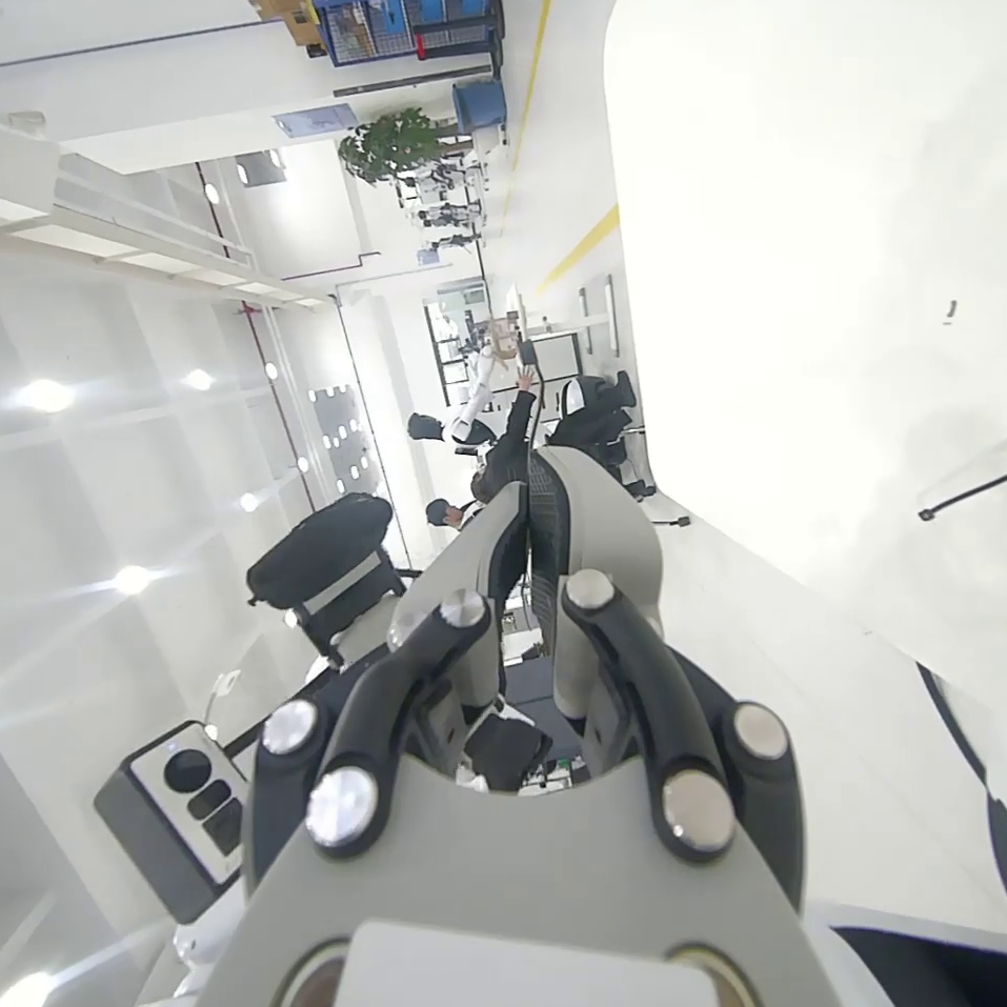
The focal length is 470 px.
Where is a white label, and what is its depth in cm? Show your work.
Pixel: (419, 995)
Opposite edges: (338, 994), (715, 994)
Apparent size = 715 − 338 = 377 px
Actual size ≈ 3.5 cm
Distance from the camera = focal length × actual size / apparent size = 470 × 3.5 / 377 = 4.4 cm
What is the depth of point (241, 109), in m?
4.024
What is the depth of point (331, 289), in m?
6.969
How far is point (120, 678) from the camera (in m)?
3.974
